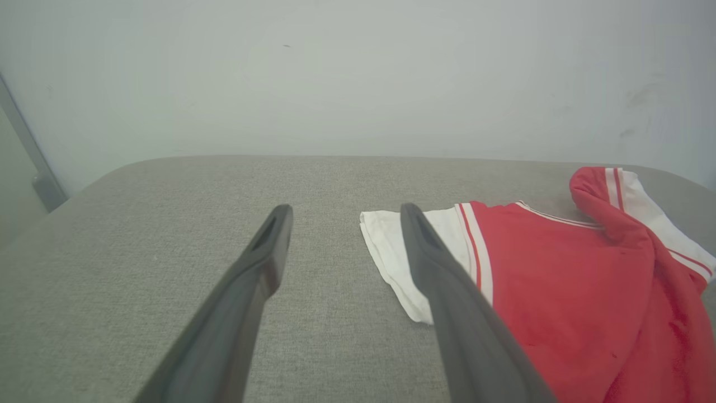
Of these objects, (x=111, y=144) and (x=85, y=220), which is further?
(x=111, y=144)

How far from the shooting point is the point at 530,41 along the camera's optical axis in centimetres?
55.8

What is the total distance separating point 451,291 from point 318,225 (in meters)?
0.24

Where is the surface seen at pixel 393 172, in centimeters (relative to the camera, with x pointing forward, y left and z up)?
(42.5, -5.9, 3.0)

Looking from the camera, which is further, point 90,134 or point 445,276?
point 90,134

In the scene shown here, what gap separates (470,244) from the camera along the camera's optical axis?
0.28 meters

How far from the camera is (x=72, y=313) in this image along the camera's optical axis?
0.21 m

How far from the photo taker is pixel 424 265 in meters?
0.08

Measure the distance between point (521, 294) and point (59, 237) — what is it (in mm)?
464

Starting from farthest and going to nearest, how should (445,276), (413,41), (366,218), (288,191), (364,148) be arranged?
(364,148), (413,41), (288,191), (366,218), (445,276)

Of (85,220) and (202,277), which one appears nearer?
(202,277)

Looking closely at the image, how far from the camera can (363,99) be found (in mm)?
600

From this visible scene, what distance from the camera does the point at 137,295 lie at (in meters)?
0.22

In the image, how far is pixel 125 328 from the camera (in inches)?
7.85

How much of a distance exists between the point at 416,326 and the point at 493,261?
99mm

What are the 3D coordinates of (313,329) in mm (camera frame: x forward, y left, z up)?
(206, 32, -105)

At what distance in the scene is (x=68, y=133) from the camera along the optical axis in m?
0.60

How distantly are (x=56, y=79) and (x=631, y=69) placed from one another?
1.27 m

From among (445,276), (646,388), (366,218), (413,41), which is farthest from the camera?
(413,41)

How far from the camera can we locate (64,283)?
0.758ft

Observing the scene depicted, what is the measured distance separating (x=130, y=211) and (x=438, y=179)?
1.324ft

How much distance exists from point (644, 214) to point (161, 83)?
823 millimetres

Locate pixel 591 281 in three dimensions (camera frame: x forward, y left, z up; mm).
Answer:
(225, -201, -77)
